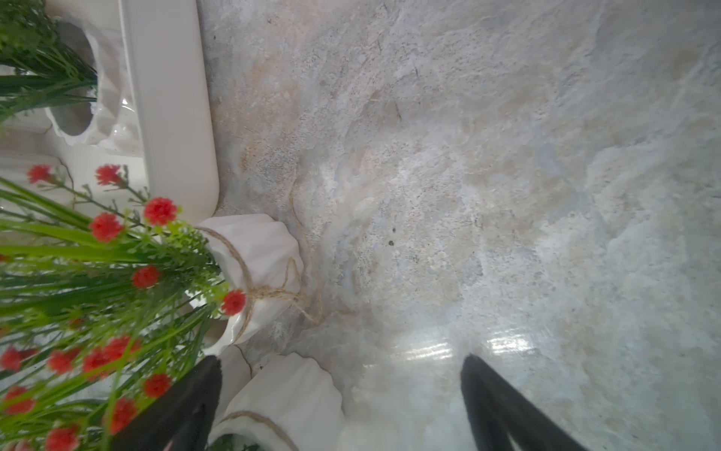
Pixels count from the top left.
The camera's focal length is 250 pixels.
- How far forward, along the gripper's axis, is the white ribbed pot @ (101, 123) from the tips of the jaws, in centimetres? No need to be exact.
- around 14 cm
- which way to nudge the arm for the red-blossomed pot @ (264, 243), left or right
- left
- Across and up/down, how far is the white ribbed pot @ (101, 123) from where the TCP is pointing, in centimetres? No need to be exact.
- 19 cm to the left, 7 cm up
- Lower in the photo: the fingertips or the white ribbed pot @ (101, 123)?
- the fingertips
